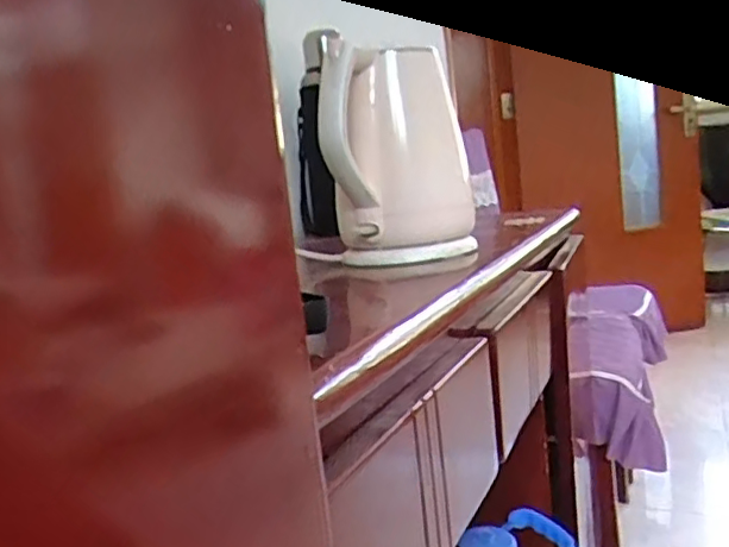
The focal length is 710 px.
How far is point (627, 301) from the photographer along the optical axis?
1588 mm

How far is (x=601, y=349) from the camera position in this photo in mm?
1409

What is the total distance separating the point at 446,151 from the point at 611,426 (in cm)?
68.0

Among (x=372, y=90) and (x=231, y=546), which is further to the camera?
(x=231, y=546)

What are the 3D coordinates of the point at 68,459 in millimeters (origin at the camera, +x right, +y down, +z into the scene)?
(-555, 349, 1335)

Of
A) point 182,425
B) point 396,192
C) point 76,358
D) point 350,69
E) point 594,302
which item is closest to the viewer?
point 350,69

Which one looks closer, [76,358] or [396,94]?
[396,94]

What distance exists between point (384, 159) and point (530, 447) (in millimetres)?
451

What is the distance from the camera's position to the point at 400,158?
0.753 meters

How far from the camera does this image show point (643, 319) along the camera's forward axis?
5.196 feet

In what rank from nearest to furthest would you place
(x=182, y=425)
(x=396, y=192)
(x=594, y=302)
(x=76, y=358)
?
(x=396, y=192) < (x=182, y=425) < (x=594, y=302) < (x=76, y=358)

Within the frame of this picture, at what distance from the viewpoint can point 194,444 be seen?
1239 mm

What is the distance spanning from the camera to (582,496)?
1.302 metres

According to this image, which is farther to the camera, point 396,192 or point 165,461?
point 165,461

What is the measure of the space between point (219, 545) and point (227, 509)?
90 mm

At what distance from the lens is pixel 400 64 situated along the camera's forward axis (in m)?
0.770

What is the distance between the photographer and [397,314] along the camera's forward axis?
77.7 cm

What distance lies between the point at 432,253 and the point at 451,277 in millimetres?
33

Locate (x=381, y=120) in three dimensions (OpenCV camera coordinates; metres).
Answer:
(0.017, -0.157, 0.733)

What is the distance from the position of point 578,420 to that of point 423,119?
2.298 ft

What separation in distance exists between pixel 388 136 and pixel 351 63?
90mm

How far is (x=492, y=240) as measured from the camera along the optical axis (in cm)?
105.3

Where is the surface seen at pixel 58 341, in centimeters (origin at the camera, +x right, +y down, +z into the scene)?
(-82.1, 18.4, 191.3)
